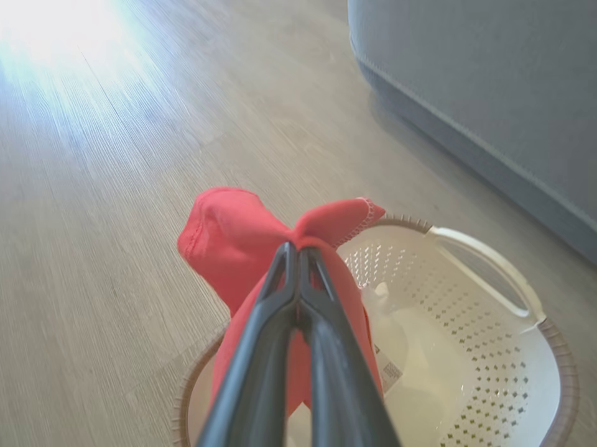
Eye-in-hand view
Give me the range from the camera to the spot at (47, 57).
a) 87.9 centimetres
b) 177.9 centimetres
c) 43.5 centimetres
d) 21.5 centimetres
a
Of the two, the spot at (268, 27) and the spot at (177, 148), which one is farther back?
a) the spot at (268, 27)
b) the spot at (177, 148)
a
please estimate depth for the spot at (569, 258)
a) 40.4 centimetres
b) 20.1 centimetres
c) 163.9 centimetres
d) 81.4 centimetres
a
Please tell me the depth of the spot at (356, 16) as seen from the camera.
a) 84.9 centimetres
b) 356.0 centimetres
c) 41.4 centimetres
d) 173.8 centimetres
c
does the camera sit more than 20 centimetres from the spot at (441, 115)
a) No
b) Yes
b
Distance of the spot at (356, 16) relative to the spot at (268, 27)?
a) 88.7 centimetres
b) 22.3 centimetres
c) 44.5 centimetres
c
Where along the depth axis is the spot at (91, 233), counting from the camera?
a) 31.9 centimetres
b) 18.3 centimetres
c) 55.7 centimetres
c
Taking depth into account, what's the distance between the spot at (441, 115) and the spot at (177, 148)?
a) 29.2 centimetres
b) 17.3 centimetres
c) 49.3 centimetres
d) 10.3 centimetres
c
